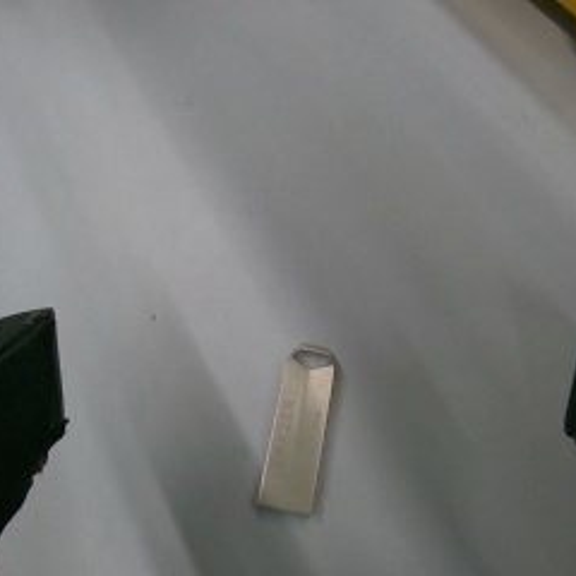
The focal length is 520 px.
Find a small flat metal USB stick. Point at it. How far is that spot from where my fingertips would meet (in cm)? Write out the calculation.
Where the fingertips would meet: pixel (301, 318), depth ≈ 11.2 cm
Small flat metal USB stick: pixel (298, 428), depth ≈ 12.3 cm
Ahead = object depth − fingertip depth = 12.3 − 11.2 = 1.1 cm
Right of the fingertips ≈ 0.0 cm
Down from the fingertips ≈ 2.7 cm
Total distance = √(ahead² + right² + down²) = √(1.1² + 0.0² + 2.7²) = 2.9 cm
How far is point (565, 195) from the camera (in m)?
0.149
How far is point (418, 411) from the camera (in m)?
0.126
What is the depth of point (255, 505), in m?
0.119
